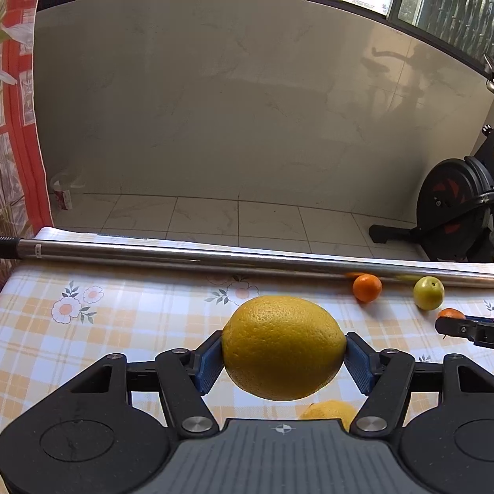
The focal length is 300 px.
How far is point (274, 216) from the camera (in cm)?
136.4
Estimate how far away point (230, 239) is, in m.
1.192
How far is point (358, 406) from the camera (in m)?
0.267
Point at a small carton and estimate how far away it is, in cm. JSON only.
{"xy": [63, 195], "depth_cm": 104.0}
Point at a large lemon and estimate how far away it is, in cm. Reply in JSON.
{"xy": [283, 347], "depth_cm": 11.6}
